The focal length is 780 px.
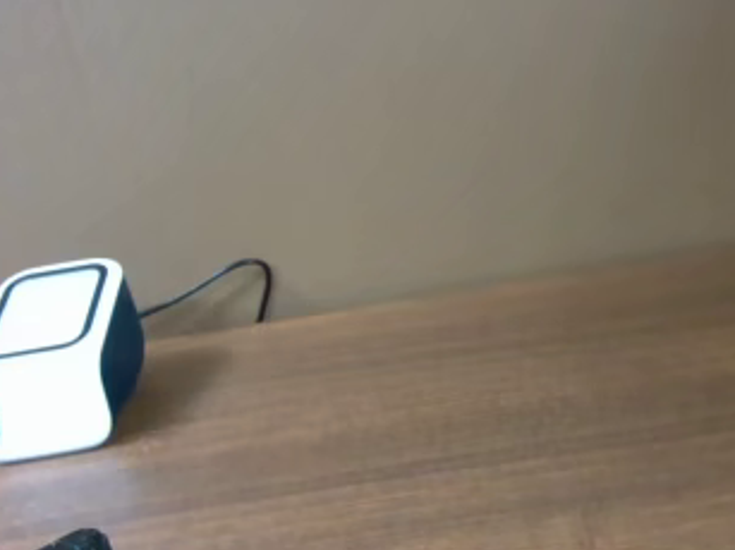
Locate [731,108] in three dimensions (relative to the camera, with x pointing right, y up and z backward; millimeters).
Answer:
(288, 133, -581)

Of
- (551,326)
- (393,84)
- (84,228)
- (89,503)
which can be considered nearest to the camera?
(89,503)

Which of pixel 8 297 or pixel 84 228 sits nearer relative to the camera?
pixel 8 297

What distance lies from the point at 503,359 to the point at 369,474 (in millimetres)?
134

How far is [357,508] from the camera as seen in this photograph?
1.349 feet

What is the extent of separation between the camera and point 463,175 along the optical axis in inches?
24.21

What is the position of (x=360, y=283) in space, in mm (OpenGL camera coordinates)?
(-3, -7, -653)

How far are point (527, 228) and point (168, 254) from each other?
0.949ft

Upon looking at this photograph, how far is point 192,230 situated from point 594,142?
0.326m

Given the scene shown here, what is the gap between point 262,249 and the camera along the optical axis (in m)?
0.647

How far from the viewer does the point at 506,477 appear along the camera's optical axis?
1.331 ft

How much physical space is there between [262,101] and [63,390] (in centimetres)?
24.7

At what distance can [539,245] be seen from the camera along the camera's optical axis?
24.88 inches

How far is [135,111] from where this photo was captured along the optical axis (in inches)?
24.09

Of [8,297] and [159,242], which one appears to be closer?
[8,297]

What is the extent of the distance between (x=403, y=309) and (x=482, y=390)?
149 millimetres

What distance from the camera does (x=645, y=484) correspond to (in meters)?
0.374

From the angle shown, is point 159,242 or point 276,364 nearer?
point 276,364

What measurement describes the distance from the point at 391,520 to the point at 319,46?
0.352 meters

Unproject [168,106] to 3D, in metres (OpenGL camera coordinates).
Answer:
(-0.144, 0.125, -0.609)

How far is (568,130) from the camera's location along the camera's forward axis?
59.6cm

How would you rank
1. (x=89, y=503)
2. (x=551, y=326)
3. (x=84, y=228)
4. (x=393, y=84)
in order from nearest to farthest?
(x=89, y=503) < (x=551, y=326) < (x=393, y=84) < (x=84, y=228)

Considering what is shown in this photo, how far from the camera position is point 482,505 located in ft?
1.279
